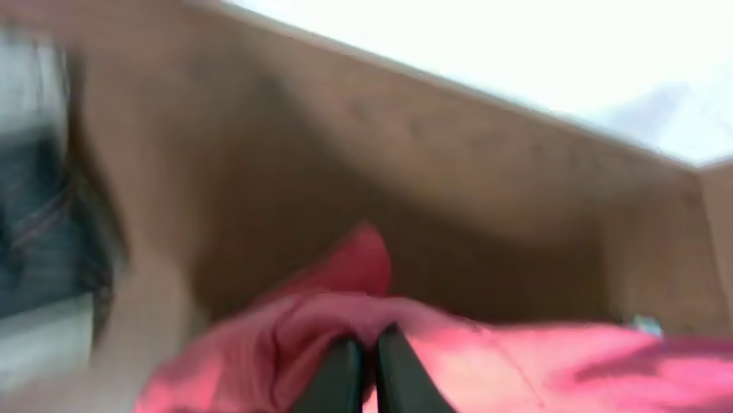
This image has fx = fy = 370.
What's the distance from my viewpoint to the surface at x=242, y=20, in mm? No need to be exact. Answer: 457 millimeters
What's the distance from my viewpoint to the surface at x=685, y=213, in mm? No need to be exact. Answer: 820 millimeters
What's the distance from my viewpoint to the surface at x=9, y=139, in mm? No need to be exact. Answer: 270 millimeters
